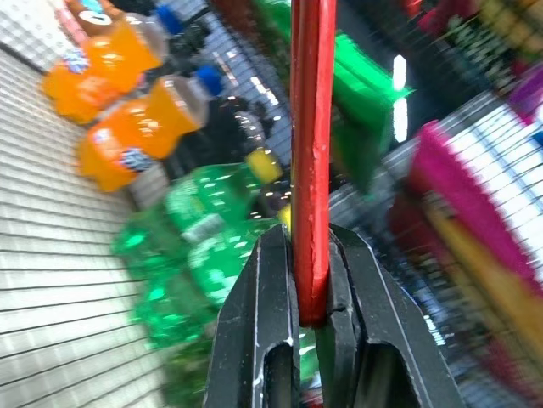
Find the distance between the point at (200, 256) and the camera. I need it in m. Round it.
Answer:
0.25 meters from the camera.
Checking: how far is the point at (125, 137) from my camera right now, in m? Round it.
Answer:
Roughly 0.30 meters.
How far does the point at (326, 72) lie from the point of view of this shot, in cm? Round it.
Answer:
6 centimeters, roughly.
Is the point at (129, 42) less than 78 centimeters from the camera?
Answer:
yes
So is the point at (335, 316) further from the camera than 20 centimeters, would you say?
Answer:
no
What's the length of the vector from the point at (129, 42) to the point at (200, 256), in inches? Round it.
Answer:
approx 9 inches
